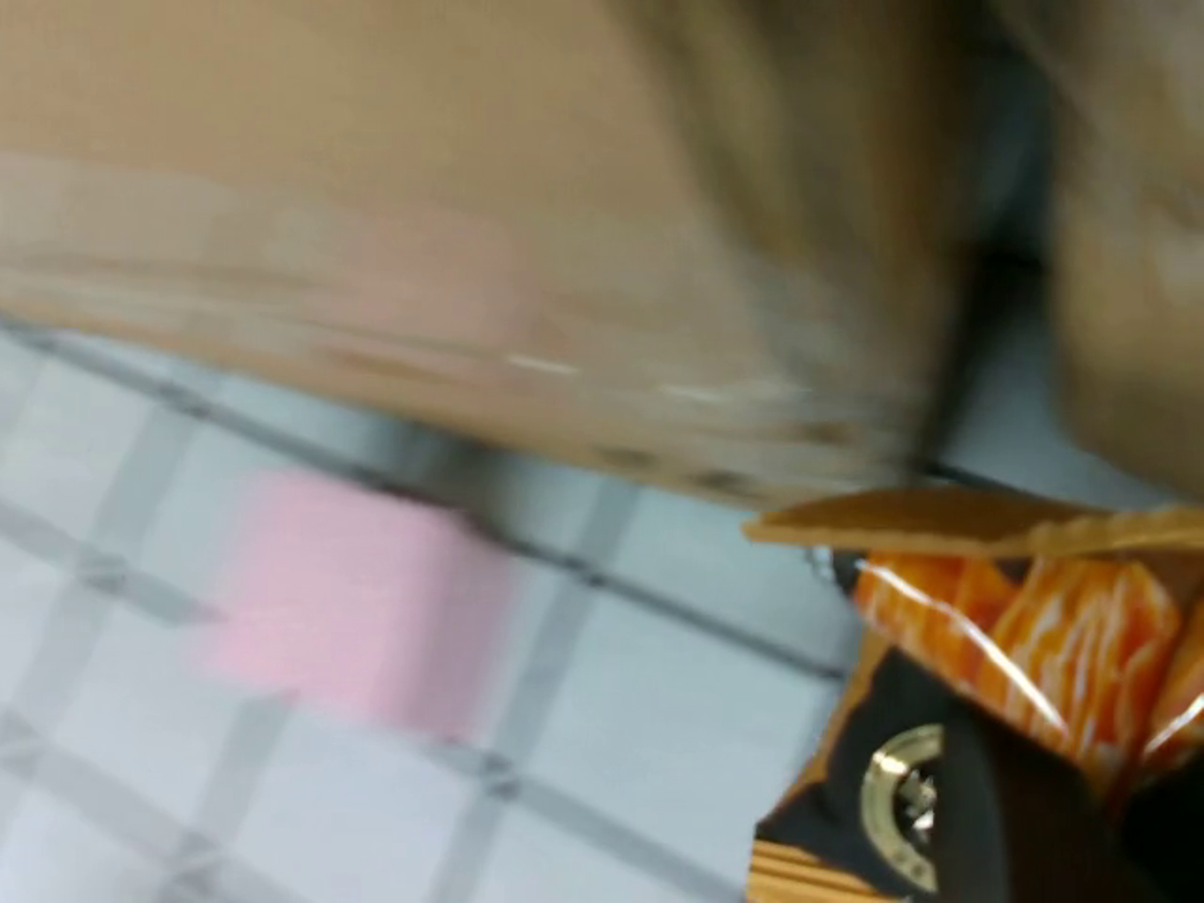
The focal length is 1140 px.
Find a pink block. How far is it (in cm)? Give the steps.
Location: (362, 601)
Edges: (332, 709), (394, 499)
Apparent span = √((394 - 332)² + (709 - 499)²) = 219 px
Physical span ≈ 3.5 cm
Depth = focal length × physical span / apparent span = 1140 × 3.5 / 219 = 18.2 cm
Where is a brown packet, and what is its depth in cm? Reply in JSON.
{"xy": [1056, 612], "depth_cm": 10.2}
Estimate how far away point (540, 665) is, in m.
0.21
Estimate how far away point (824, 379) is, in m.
0.12
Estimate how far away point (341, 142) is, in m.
0.09
